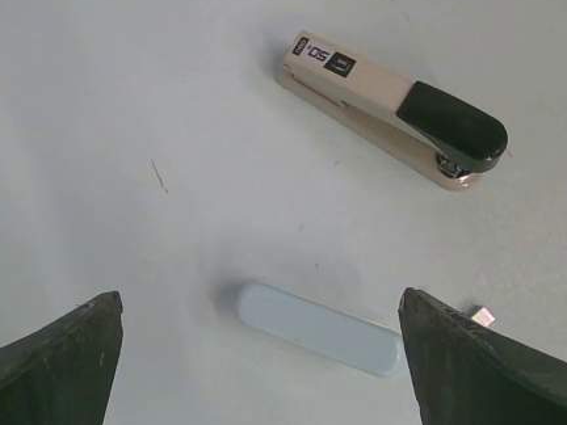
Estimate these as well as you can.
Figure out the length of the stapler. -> 14.5 cm
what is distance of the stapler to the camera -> 29.8 cm
